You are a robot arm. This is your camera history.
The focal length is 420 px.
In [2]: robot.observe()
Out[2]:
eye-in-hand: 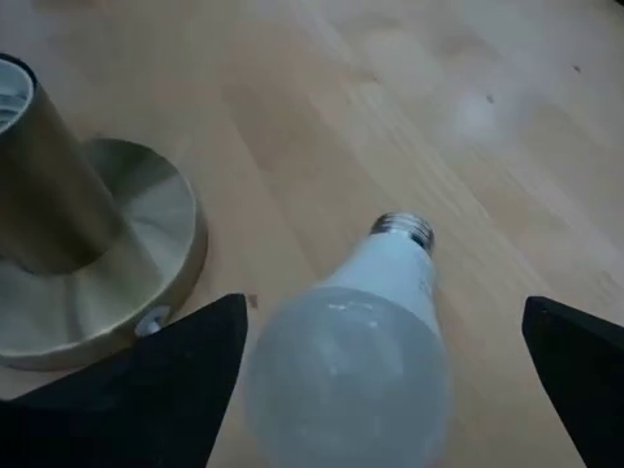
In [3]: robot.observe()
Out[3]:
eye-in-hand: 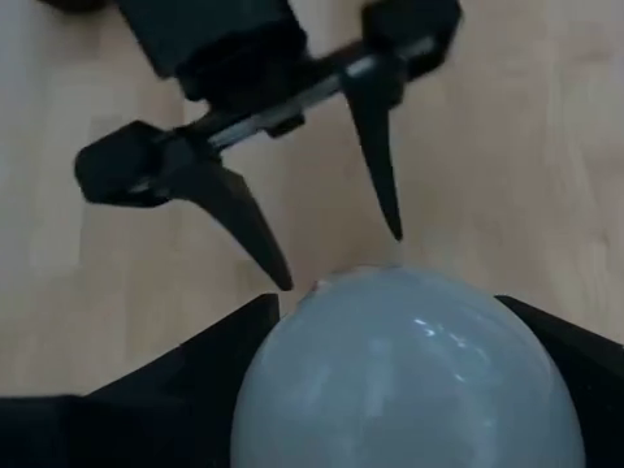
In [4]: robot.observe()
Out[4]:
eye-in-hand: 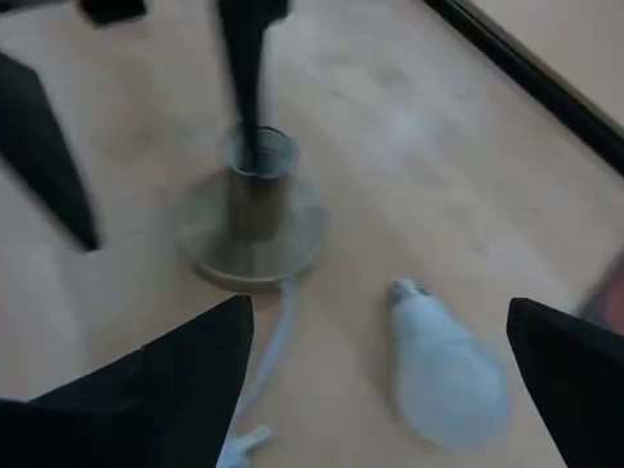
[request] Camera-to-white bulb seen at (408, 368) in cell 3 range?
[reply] Approximately 6.7cm
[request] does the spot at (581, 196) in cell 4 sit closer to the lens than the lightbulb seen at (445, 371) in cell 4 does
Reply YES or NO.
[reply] NO
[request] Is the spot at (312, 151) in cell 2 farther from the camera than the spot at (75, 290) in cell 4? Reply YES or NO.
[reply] NO
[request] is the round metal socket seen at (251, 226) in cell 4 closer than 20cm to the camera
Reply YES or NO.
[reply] NO
